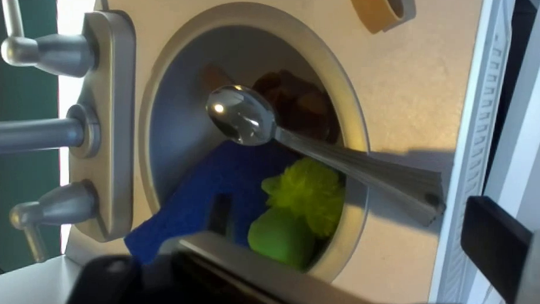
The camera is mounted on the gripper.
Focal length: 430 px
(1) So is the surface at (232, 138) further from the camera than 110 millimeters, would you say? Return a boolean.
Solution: true
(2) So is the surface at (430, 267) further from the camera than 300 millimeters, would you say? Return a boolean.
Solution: false
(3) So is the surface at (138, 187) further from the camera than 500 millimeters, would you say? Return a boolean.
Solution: false
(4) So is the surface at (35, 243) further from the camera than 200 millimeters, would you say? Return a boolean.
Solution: true
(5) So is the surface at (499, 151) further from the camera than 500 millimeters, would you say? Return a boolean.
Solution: false
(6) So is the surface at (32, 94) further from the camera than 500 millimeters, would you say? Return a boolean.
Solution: true
